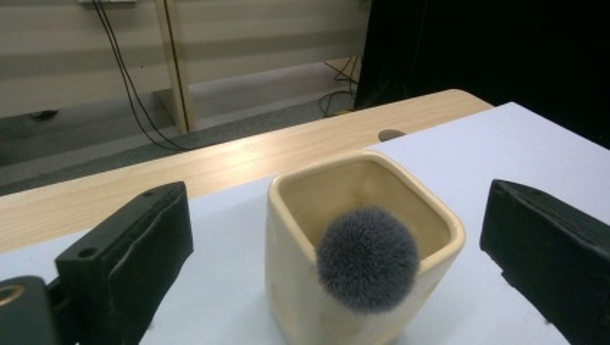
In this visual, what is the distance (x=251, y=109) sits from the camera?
1.693 m

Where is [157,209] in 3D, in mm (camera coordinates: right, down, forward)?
(-36, 9, 76)

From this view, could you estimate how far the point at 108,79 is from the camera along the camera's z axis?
3.723 ft

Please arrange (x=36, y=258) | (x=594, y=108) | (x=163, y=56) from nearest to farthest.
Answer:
1. (x=36, y=258)
2. (x=594, y=108)
3. (x=163, y=56)

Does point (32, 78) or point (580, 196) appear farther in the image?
point (32, 78)

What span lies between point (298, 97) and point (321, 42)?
34.9cm

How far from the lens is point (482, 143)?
419mm

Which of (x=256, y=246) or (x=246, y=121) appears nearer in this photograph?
(x=256, y=246)

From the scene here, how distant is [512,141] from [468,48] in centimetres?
84.2

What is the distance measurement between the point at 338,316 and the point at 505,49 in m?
1.143

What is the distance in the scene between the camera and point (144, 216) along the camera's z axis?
7.2 centimetres

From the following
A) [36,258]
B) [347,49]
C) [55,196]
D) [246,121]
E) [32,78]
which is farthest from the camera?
[347,49]

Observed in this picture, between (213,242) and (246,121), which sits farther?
(246,121)

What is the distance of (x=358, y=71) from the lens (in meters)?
1.898

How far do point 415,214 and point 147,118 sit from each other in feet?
5.294

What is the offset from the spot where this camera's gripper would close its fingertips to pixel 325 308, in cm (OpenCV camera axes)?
(-0.1, 5.0, 1.7)

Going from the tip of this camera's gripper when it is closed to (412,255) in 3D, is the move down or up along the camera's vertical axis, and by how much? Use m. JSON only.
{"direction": "down", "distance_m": 0.018}

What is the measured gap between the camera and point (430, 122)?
0.485 metres

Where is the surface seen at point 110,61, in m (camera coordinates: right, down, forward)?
(-0.695, -0.397, 1.101)

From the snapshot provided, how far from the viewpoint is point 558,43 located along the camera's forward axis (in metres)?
0.841

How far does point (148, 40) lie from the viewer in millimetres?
1143

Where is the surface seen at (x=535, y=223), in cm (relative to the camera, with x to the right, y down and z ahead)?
(5.5, 1.2, 7.3)

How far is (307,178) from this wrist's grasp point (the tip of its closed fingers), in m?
0.064

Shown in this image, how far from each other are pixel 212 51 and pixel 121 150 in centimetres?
58.2

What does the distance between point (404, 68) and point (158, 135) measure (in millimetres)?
1173

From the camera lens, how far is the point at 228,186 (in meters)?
0.337

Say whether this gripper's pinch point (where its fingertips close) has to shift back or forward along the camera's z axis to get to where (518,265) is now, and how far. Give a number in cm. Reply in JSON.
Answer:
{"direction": "back", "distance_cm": 3.4}
